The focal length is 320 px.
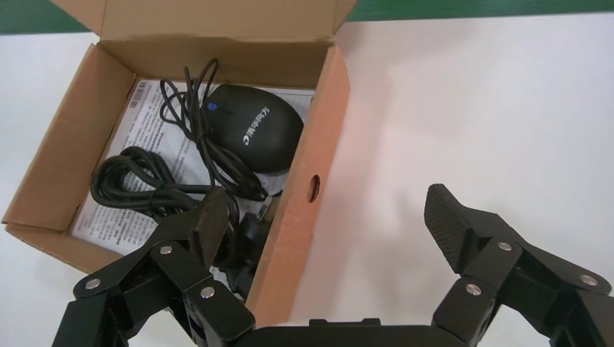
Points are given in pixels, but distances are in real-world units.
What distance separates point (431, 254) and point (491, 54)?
14.0cm

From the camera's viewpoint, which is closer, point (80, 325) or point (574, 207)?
point (80, 325)

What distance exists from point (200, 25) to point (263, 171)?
11.7cm

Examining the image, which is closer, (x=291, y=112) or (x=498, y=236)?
(x=498, y=236)

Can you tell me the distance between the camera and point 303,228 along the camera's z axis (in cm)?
19.9

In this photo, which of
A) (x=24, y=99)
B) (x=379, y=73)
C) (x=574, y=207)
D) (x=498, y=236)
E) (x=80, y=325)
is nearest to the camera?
(x=80, y=325)

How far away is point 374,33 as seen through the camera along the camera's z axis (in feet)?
0.795

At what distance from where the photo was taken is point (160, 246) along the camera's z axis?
0.101 m

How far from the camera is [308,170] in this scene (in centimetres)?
18.6

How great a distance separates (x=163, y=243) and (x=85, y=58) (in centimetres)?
26.3

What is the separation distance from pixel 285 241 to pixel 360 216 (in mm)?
60

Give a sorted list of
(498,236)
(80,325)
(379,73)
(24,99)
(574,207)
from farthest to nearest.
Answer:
(24,99), (379,73), (574,207), (498,236), (80,325)

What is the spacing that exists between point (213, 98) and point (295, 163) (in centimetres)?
10.6

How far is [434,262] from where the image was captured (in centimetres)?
19.2

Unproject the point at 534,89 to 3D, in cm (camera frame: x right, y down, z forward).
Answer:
(14.2, -5.5, 19.7)

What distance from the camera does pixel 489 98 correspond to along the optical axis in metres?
0.205

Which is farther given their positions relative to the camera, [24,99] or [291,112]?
[24,99]

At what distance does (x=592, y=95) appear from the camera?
0.612 ft

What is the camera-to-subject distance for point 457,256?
11.8cm

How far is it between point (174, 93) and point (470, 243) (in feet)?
0.875

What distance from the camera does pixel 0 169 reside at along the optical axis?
34.9 centimetres

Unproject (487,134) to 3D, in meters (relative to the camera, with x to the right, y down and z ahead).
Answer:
(0.114, -0.027, 0.200)

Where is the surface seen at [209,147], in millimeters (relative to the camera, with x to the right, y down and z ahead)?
(-70, -21, 222)
